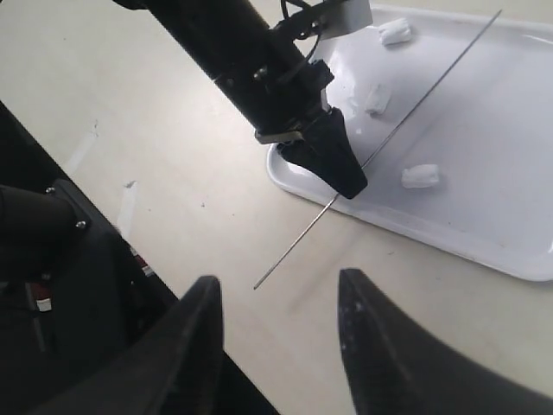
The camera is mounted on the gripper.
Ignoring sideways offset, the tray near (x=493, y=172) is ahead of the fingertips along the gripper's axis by 9 inches.
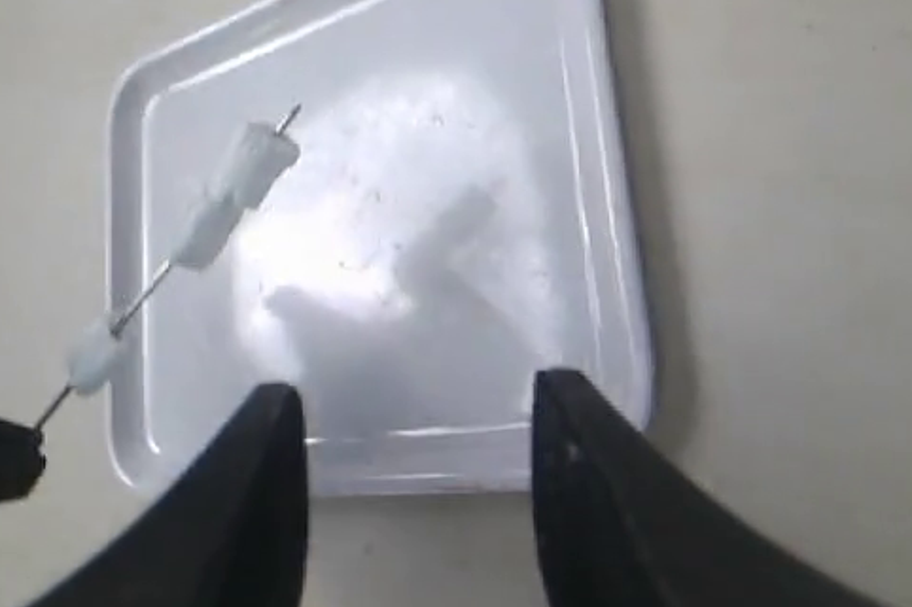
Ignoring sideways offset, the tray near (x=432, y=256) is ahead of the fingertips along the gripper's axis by 8 inches.
